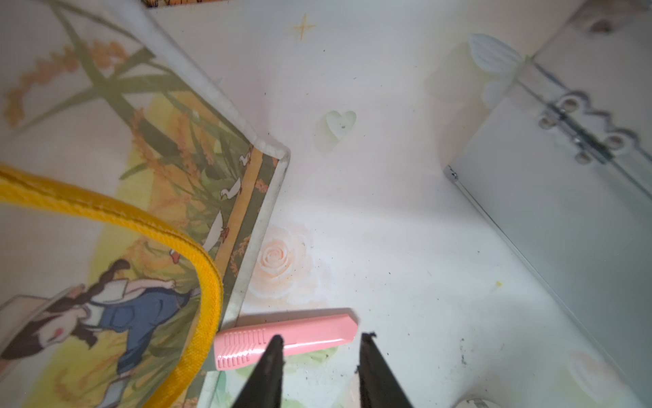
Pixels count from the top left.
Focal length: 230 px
Which way, and how far, should the hand shift sideways to be centered on the yellow handle at x=198, y=268?
That's 8.7 centimeters to the left.

What's the sideways correction so the jaws line up with the pouch at x=141, y=211?
About 10.1 centimeters to the left, I think.

I'd like the distance from the camera to the yellow handle at x=198, y=268.
Close to 16.0 centimeters.

In the wrist-mounted camera's picture, how far above or below the tool's aim does the pouch at x=141, y=211 appear?
Estimate: 3.1 centimeters up.

Along the direction of approach, how far does the pouch at x=141, y=211 lie ahead of the tips?
Something like 5.1 centimeters.

